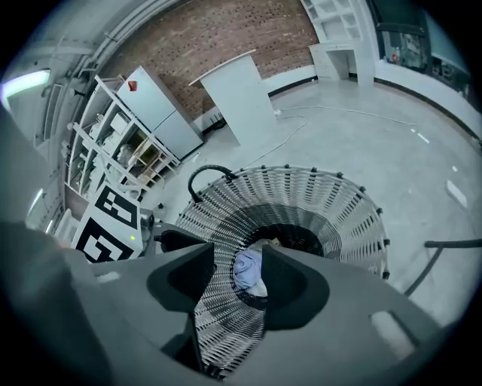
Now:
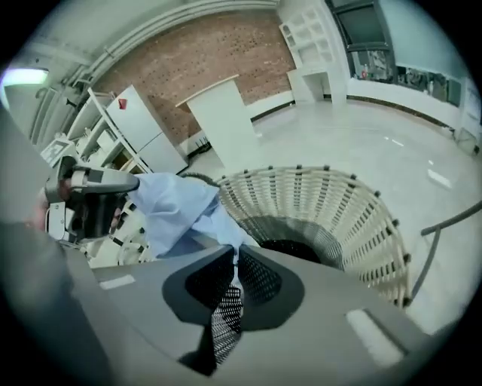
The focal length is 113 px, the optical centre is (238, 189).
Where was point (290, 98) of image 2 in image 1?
[312, 73]
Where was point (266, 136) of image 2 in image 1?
[284, 114]
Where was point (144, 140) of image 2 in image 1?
[158, 119]
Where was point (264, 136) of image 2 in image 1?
[283, 113]
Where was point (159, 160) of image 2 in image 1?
[174, 138]
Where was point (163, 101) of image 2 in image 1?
[175, 78]
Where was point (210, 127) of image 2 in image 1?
[224, 106]
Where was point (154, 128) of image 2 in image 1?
[167, 107]
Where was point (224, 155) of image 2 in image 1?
[239, 134]
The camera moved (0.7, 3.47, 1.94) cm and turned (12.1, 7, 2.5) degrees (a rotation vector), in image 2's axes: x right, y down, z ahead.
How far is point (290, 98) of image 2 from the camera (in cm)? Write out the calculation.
In image 1: (312, 73)
Lens distortion: too large to triangulate
Depth by eye ~ 207.6 cm
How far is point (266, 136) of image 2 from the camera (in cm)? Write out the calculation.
In image 1: (284, 114)
Lens distortion: too large to triangulate
Depth by eye ~ 131.7 cm
